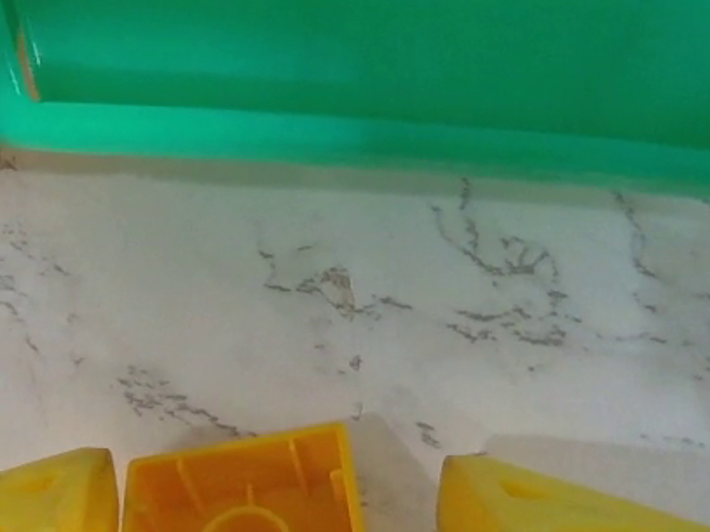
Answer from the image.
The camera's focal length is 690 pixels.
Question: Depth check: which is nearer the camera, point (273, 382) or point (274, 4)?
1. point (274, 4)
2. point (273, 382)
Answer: 1

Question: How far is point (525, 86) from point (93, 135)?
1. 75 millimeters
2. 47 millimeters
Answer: 2

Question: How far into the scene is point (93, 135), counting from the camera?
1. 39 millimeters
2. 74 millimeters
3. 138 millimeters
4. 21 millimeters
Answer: 2

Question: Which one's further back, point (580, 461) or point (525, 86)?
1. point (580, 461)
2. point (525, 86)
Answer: 1

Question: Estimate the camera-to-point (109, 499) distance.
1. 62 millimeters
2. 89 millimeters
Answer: 2

